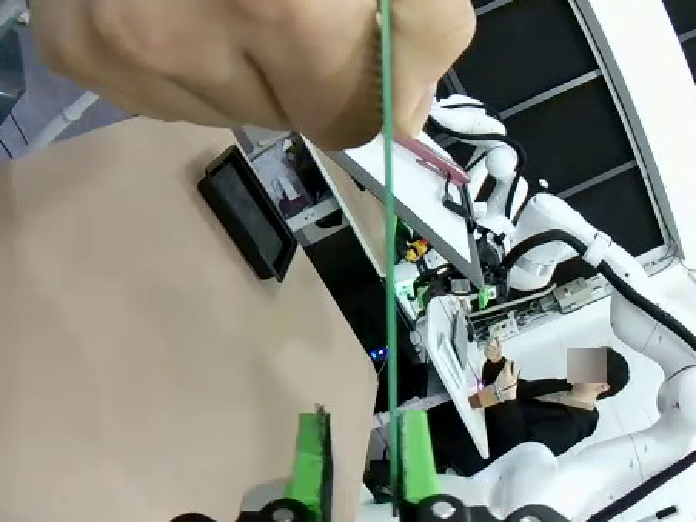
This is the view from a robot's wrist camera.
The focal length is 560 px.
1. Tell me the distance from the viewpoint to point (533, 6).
Close to 421.1 centimeters.
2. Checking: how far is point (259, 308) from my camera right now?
Maybe 74.2 centimeters.
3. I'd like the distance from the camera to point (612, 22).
Around 400.0 centimeters.
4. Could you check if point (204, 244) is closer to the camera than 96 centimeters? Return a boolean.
True
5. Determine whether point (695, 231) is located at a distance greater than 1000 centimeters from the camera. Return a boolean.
False
